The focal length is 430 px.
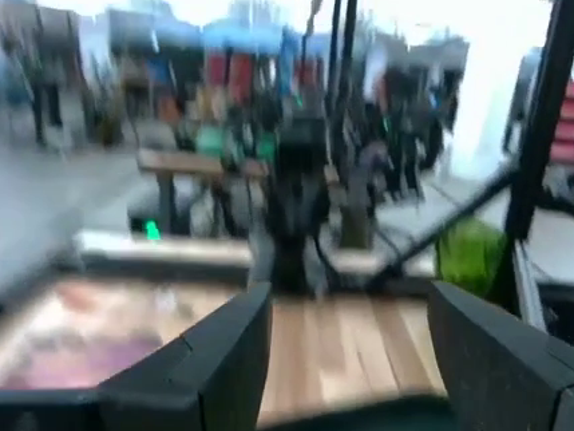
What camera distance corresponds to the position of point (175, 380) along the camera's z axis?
5.9 centimetres

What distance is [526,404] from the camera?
0.208 ft

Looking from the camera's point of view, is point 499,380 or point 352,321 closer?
point 499,380

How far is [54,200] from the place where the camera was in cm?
376.7

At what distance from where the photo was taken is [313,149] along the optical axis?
1.710 feet

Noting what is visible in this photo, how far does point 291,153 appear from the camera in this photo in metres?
0.525

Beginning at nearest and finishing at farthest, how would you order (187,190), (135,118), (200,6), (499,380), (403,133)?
1. (499,380)
2. (403,133)
3. (187,190)
4. (200,6)
5. (135,118)

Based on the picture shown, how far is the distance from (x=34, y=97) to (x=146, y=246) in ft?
16.971

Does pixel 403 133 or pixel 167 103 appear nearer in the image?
pixel 403 133

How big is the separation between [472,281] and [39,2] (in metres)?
5.611

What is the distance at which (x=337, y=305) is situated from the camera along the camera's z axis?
0.676 m

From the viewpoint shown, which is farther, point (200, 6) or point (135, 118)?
point (135, 118)

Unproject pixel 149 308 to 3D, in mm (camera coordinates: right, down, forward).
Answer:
(-197, 134, 631)

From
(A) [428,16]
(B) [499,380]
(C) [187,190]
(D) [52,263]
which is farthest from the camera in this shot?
(A) [428,16]

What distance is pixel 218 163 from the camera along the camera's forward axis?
1765 mm

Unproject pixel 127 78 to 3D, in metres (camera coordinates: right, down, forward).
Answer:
(-1.777, -1.537, 5.012)

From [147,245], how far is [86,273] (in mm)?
134

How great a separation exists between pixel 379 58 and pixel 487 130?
4.727 ft

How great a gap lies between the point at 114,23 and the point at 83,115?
1089 millimetres

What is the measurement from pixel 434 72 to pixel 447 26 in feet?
1.530

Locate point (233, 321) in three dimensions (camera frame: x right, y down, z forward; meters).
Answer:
(-0.010, 0.019, 0.080)

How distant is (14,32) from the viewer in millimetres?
4891

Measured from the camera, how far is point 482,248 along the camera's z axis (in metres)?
0.606
